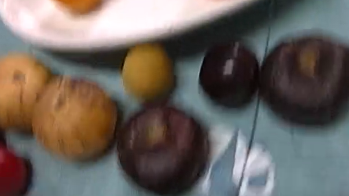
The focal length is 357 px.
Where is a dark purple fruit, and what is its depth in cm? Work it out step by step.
Pixel: (162, 147)
Opposite edges: (127, 119), (198, 179)
Apparent span = √((198 − 127)² + (179 − 119)²) = 93 px
Real span ≈ 4.1 cm
Depth = focal length × real span ÷ apparent span = 357 × 4.1 ÷ 93 = 15.7 cm
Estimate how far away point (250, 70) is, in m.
0.15
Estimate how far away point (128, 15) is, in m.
0.20
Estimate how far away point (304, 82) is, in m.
0.14
